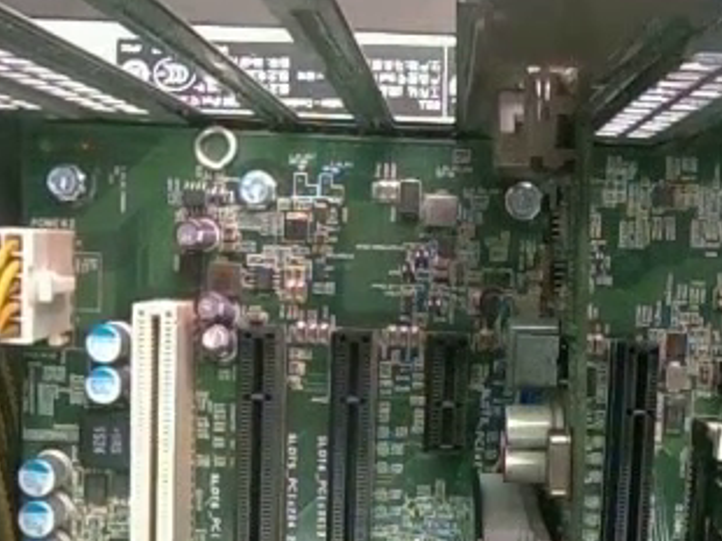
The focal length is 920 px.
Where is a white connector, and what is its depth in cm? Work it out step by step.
Position in the image: (47, 250)
Edge pixels: (23, 229), (23, 343)
Apparent span = 343 - 229 = 114 px
Actual span ≈ 2.2 cm
Depth = focal length * actual span / apparent span = 920 * 2.2 / 114 = 17.8 cm
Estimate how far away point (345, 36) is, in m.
0.114
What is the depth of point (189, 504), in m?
0.203
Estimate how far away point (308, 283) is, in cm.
20.3
